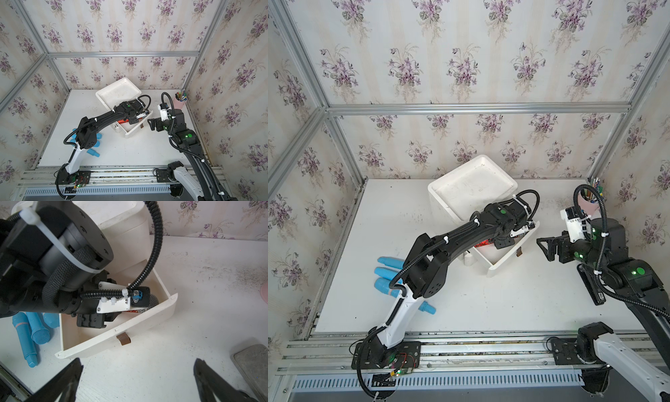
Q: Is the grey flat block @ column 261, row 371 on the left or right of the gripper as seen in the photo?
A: Easy: right.
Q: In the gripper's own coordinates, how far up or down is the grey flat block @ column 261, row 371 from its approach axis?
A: Just 13.5 cm down.
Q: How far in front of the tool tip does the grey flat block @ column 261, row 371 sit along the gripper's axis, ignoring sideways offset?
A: Around 8.5 cm forward.
